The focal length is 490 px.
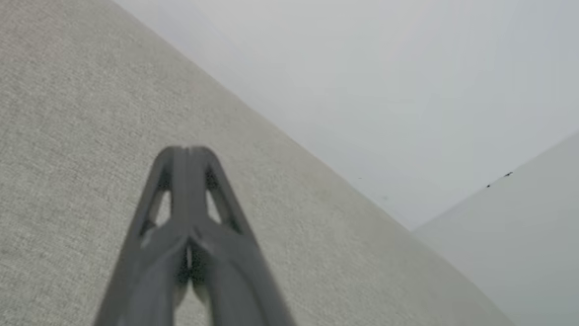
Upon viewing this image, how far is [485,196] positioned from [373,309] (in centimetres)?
67.4

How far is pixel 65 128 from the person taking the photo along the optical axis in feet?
0.845

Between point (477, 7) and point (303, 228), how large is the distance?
0.437 m

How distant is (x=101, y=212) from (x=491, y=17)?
60.7cm

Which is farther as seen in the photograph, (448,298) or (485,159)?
(485,159)

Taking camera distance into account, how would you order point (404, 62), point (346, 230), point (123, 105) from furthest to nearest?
1. point (404, 62)
2. point (346, 230)
3. point (123, 105)

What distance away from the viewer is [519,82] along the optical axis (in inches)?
30.17

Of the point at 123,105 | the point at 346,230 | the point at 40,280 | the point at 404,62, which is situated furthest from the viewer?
the point at 404,62

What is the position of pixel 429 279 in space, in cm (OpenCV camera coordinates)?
(13.7, 11.5, 55.7)

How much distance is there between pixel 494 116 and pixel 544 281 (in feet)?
1.949

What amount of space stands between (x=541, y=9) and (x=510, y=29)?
4.2cm

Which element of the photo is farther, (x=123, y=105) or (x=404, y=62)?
(x=404, y=62)

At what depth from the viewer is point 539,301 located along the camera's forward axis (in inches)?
51.25

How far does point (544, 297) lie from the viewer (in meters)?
1.292

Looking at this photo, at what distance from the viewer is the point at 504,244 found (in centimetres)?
112.4

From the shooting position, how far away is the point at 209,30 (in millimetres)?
629

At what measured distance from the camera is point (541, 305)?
1.315 metres

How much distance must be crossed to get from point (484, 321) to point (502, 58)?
349 mm

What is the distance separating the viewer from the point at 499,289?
123.0cm

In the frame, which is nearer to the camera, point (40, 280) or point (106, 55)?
point (40, 280)

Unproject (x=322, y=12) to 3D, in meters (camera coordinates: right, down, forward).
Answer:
(0.042, -0.198, 0.638)

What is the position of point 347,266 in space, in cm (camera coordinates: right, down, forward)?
(4.2, 7.9, 41.7)

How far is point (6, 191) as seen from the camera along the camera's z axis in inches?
8.17
